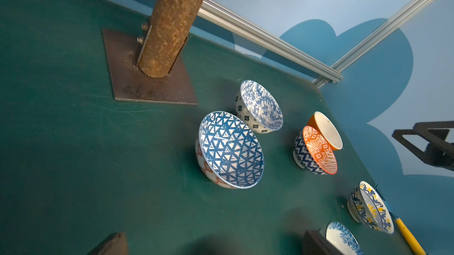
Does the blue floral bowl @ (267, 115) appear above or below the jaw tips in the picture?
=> above
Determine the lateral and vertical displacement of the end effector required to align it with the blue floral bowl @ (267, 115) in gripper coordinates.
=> right by 11.3 cm / down by 7.1 cm
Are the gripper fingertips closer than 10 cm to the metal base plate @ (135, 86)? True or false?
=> false
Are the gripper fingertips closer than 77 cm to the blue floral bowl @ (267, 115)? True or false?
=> true
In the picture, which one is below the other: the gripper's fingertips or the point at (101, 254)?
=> the point at (101, 254)
